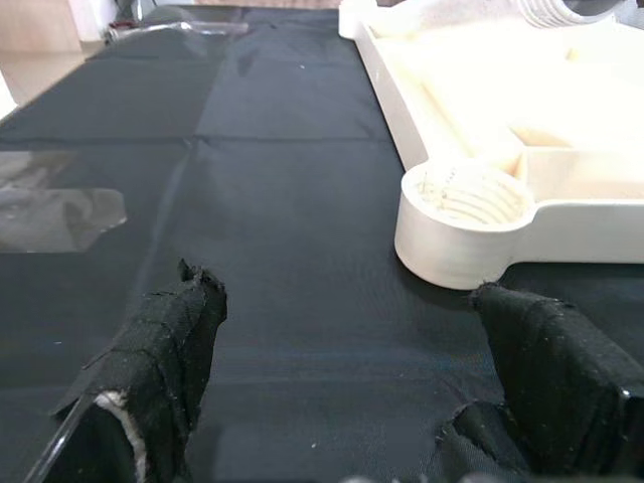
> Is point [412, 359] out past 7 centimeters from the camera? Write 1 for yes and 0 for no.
1
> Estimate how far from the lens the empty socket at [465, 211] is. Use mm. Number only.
199
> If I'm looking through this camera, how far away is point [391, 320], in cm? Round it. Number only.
17
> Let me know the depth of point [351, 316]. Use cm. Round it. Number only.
17
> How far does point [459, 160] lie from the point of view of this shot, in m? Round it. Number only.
0.20
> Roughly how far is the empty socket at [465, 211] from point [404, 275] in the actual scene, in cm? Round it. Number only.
5
